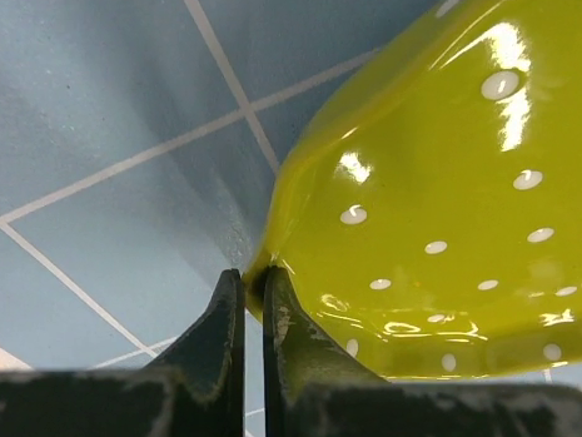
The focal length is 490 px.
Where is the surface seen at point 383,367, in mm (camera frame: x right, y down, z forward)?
(36, 58, 193)

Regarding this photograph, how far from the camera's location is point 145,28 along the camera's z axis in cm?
10.9

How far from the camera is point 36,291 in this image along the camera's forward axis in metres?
0.16

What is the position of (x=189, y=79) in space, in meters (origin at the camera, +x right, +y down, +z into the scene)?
(-0.025, -0.035, 0.121)

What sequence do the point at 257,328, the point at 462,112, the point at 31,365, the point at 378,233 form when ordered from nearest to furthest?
the point at 257,328
the point at 462,112
the point at 378,233
the point at 31,365

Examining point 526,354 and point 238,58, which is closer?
point 238,58

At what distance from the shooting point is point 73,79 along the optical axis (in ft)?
0.38

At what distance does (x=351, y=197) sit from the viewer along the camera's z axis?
0.14 meters

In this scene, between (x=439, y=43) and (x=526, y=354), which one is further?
(x=526, y=354)

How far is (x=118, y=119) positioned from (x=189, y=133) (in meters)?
0.02

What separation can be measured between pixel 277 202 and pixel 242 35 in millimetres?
41

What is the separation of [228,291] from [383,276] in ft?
0.22

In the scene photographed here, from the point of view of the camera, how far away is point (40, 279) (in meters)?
0.16

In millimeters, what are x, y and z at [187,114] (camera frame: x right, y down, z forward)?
(-27, -27, 127)

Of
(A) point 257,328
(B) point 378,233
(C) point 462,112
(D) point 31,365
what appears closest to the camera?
(A) point 257,328

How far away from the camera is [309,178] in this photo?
125 millimetres

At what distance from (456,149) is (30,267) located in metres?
0.14

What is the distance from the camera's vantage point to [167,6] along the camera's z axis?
10.7cm

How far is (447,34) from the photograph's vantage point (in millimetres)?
97

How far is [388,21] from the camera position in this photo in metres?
0.12

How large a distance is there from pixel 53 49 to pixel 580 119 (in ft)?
0.42

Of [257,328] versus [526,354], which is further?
[526,354]

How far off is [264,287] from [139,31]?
6.7 cm
